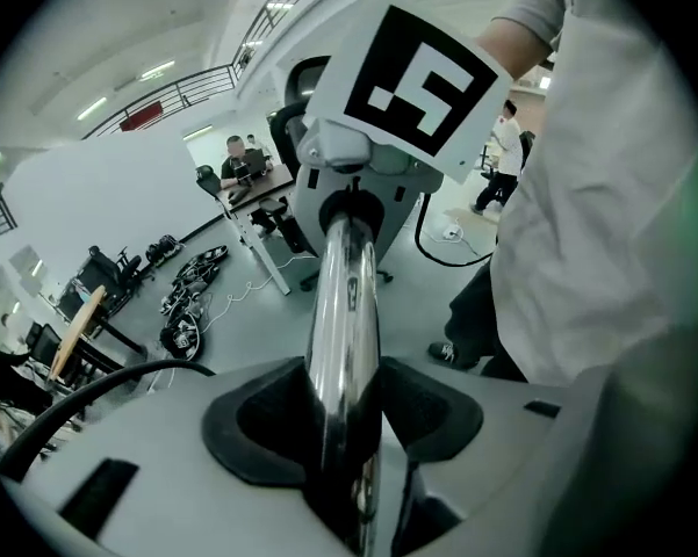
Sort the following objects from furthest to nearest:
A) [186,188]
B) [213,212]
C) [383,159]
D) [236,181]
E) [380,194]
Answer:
1. [213,212]
2. [186,188]
3. [236,181]
4. [380,194]
5. [383,159]

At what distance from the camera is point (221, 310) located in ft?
4.448

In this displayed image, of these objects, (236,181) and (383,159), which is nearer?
(383,159)

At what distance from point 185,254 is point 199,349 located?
2330 mm

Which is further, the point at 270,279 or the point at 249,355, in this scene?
the point at 270,279

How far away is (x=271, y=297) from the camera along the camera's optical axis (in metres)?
1.374

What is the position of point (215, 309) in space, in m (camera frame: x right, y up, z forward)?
(-1.230, -0.295, 1.377)

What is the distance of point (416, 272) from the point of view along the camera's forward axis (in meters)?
1.308

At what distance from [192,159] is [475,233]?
15.484ft

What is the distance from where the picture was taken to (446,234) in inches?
60.11

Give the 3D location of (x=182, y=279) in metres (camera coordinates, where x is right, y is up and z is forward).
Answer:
(-1.921, -0.022, 1.571)

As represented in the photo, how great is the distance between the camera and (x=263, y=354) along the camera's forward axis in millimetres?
1036

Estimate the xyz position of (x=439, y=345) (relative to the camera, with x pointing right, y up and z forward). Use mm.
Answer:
(501, -370, 890)

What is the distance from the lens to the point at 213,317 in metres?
1.314

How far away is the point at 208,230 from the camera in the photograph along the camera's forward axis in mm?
2898

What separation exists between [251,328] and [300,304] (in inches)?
16.39

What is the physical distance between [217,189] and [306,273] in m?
1.602

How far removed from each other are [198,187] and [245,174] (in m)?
2.930

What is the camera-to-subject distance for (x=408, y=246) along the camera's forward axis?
1.525 m

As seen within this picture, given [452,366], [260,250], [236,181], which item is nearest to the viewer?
[452,366]

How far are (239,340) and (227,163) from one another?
183.5 cm

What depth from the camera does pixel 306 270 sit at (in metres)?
1.529

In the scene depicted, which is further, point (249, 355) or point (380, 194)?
point (249, 355)
